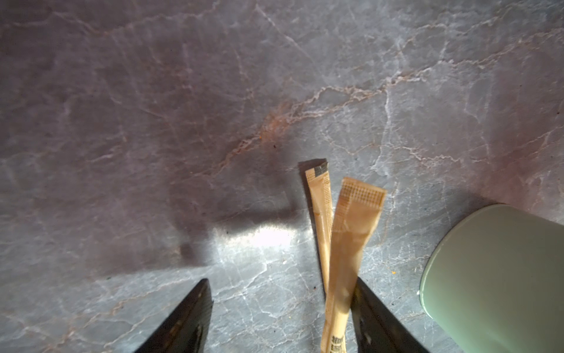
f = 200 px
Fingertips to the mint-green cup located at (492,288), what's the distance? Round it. 13 centimeters
